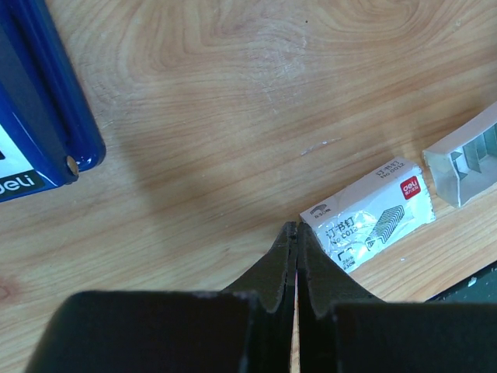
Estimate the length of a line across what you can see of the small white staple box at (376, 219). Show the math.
Real size ≈ 3.2 cm
Opposite edges: (354, 183), (391, 243)
Size in pixels = √((391 - 354)² + (243 - 183)²) = 70 px
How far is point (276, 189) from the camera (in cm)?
14.4
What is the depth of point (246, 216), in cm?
14.4
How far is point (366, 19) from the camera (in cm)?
13.4
